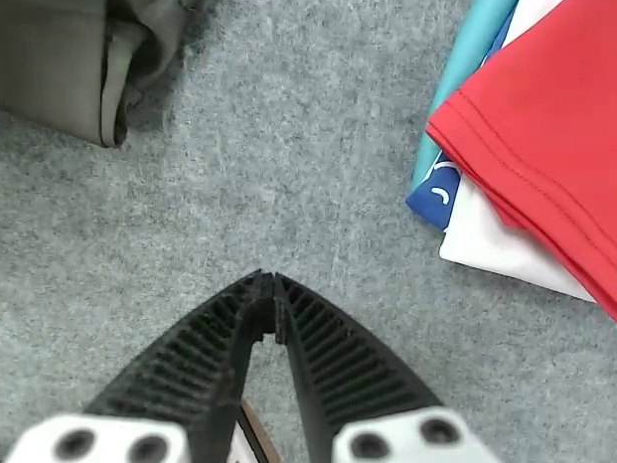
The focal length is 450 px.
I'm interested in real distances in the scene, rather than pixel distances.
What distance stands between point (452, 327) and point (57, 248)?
0.225 meters

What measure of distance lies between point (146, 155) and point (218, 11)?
80 mm

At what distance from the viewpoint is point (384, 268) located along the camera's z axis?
25.8cm

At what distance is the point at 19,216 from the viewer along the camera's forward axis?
0.231 m

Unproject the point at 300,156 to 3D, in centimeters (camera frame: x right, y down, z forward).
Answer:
(-0.4, -4.0, 24.0)

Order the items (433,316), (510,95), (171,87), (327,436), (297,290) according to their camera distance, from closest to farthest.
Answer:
(327,436), (297,290), (510,95), (171,87), (433,316)

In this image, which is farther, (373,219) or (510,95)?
(373,219)

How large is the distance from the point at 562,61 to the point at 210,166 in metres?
0.169

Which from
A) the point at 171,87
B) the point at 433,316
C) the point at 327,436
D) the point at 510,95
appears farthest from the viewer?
the point at 433,316

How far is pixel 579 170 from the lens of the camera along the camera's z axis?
19.4 cm

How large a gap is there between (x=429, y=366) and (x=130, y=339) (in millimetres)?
174

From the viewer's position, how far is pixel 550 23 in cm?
18.9

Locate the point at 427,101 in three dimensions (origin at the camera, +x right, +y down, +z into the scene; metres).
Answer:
(0.064, -0.069, 0.242)

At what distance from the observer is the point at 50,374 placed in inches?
9.77

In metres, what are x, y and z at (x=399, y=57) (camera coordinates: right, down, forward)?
(0.048, -0.091, 0.236)

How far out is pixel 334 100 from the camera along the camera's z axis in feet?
0.776

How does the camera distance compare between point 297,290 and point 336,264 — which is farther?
point 336,264

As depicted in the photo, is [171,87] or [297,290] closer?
[297,290]

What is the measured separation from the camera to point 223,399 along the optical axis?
93 millimetres

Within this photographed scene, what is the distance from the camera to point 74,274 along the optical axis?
239 mm

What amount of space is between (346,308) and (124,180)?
5.48 inches

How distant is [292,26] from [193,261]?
133 mm

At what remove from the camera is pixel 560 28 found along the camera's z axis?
18.9 cm
